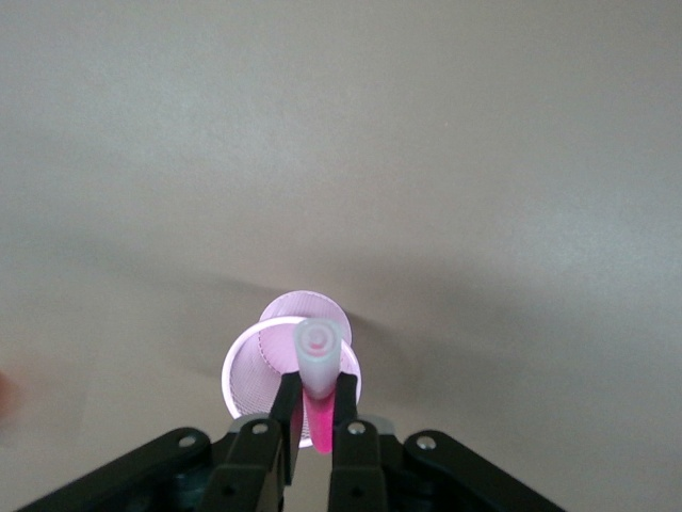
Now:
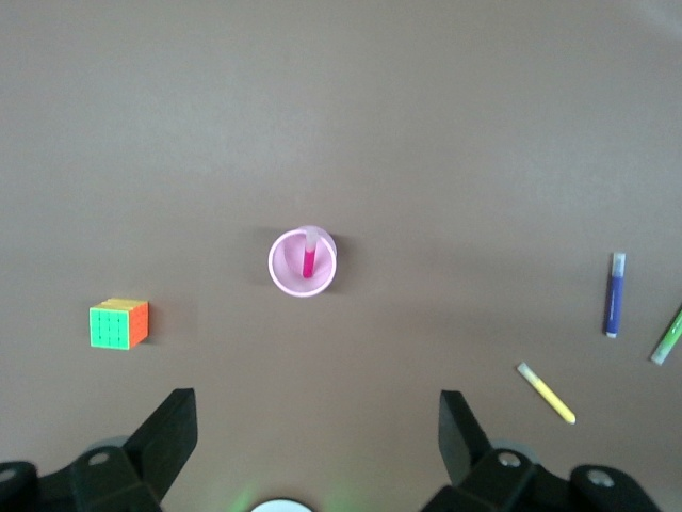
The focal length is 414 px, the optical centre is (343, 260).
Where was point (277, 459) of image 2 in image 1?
out of view
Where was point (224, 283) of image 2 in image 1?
[142, 360]
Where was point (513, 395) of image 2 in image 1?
out of view
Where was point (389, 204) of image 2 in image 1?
[457, 278]
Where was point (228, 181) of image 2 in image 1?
[181, 185]
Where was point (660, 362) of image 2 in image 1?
out of view
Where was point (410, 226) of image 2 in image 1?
[485, 322]
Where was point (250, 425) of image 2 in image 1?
out of view
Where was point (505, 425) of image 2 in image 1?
out of view
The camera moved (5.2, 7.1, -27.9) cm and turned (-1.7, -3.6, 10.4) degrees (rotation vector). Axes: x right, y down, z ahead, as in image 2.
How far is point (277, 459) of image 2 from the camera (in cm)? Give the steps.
Match in image 1: out of view, so can't triangulate
Estimated depth ≈ 70.6 cm
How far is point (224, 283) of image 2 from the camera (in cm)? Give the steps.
Match in image 1: (142, 360)
Lens distortion: small
Without the rotation = (142, 360) rotated by (1.7, 3.6, -10.4) degrees = (194, 376)
Parallax in y = 376 - 283 = 93 px
Pixels from centre = 376 - 260 = 116 px
Depth = (focal length * move down - pixels from centre * move ahead) / parallax = (414 * 7.1 - 116 * (-27.9)) / 93 = (2939.4 - (-3236.4)) / 93 = 6175.8 / 93 = 66.4 cm
